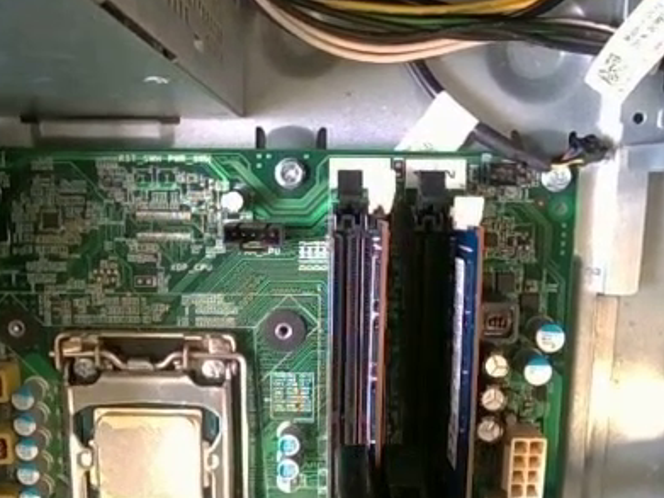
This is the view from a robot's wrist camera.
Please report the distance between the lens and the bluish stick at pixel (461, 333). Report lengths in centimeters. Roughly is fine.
16
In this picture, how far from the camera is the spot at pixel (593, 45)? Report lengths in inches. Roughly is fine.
7
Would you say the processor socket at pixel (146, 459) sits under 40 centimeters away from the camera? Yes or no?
yes
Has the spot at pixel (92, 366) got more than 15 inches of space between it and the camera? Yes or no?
no
